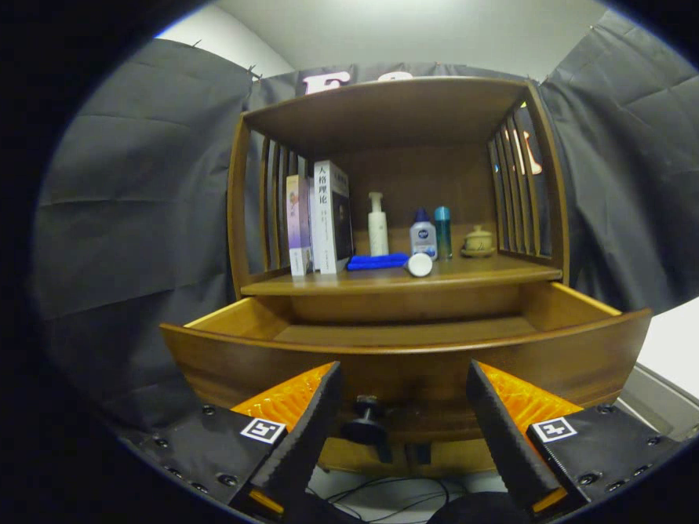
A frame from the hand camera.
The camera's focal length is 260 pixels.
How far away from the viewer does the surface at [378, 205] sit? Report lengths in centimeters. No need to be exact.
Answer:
60 cm
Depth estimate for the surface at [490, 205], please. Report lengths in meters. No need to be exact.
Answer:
0.61 m
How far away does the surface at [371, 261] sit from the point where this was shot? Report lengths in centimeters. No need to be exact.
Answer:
55 cm
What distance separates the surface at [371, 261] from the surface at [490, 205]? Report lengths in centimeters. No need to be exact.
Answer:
38 cm
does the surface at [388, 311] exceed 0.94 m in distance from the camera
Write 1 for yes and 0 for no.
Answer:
0
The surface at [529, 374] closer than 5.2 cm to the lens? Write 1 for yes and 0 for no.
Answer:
0
